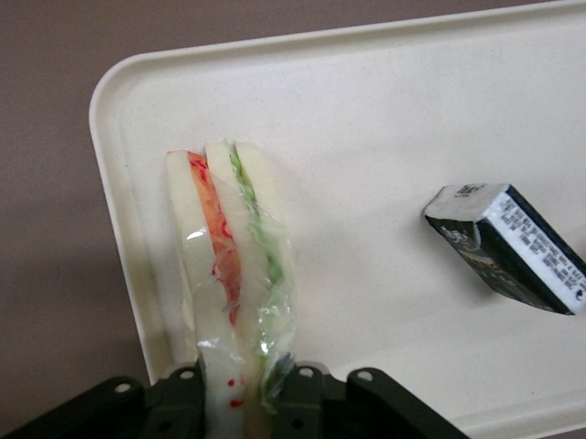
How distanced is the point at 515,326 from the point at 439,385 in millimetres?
64

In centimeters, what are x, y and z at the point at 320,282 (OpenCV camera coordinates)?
(1.5, 3.5, 21.4)

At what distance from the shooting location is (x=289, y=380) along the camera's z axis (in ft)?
0.363

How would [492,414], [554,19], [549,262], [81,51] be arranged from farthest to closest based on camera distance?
[492,414], [554,19], [81,51], [549,262]

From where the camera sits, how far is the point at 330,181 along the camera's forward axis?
0.207 meters

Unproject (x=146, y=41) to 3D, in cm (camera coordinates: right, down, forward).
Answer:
(-8.0, -9.8, 18.9)

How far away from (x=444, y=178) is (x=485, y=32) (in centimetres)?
8.8

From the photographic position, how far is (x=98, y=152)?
18.3 cm

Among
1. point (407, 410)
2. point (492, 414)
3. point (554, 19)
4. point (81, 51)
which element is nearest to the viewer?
point (407, 410)

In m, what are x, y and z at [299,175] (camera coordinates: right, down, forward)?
(0.003, -0.028, 0.204)

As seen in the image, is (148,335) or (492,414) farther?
(492,414)

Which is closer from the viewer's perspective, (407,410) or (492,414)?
(407,410)

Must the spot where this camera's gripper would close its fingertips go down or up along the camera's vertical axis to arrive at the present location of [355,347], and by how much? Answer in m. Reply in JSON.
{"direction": "down", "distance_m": 0.025}

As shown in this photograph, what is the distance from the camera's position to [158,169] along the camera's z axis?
0.194 meters

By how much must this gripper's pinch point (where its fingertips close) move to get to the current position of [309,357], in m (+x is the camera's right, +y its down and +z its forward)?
(0.021, 0.030, 0.055)

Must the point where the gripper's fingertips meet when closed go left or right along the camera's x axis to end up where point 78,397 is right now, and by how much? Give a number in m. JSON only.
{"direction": "left", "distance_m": 0.051}

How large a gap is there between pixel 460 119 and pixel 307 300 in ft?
0.467

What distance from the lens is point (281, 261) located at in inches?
5.53

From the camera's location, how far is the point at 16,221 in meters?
0.193

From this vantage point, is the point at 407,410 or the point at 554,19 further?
the point at 554,19

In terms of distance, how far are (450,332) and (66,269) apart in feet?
0.772

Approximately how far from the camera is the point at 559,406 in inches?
9.66

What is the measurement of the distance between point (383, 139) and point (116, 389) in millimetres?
177

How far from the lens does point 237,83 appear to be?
0.638ft

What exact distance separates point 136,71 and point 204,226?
102mm

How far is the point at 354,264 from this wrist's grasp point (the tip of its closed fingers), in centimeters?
7.6

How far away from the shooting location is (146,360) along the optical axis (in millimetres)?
200
